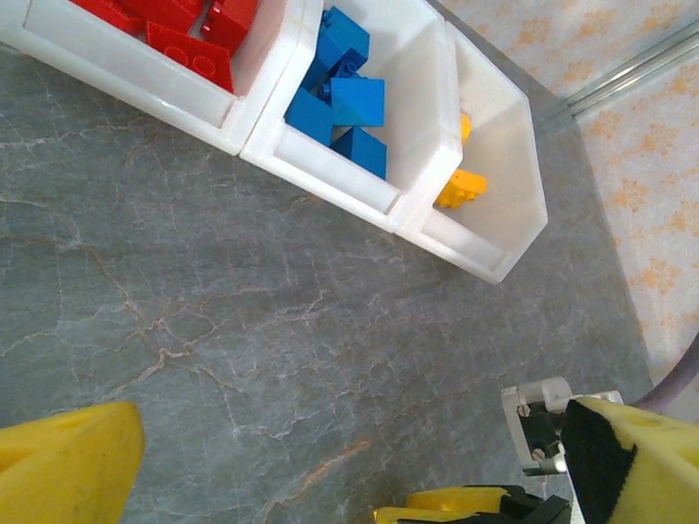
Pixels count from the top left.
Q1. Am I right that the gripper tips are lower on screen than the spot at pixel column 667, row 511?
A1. no

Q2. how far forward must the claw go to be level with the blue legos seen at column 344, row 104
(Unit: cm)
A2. 24.5cm

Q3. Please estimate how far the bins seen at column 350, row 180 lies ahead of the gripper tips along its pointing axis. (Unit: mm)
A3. 196mm

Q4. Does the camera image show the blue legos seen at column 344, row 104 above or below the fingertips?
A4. above

